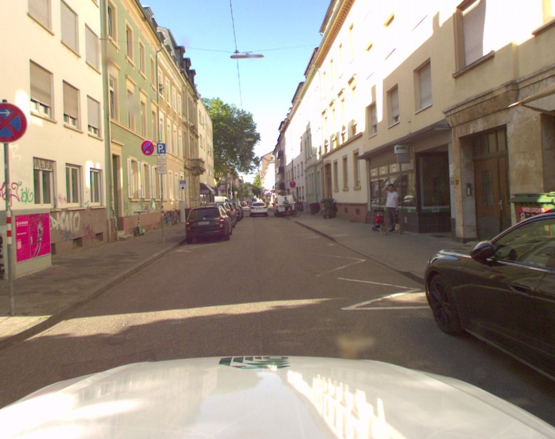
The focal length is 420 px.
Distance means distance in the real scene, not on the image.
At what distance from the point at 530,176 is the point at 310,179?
1262 inches

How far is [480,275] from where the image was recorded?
13.2ft

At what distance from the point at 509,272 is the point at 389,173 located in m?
14.9

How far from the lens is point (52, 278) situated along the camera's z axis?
9.04m

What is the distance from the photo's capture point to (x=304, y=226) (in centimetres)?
2491

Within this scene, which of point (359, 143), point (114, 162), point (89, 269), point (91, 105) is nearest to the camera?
point (89, 269)

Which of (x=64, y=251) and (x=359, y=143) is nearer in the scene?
(x=64, y=251)

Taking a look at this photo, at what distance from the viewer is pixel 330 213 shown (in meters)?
29.1

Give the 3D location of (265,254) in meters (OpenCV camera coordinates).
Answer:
(-0.39, 0.96, 12.07)

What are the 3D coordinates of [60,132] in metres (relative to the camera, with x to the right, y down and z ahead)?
(-6.80, -2.69, 12.66)

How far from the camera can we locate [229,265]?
33.7ft

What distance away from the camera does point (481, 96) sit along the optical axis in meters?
10.4

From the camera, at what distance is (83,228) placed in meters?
14.2

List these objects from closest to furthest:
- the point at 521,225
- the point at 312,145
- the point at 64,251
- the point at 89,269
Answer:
the point at 521,225, the point at 89,269, the point at 64,251, the point at 312,145

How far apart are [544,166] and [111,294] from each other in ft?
28.7

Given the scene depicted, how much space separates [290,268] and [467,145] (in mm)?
6256

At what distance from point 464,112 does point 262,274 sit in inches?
273

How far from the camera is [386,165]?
18.4 m

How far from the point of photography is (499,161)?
1084cm

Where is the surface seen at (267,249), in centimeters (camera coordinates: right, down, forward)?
(-38, 91, 1327)

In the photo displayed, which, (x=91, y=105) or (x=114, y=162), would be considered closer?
(x=91, y=105)

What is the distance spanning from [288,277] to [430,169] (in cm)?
1550
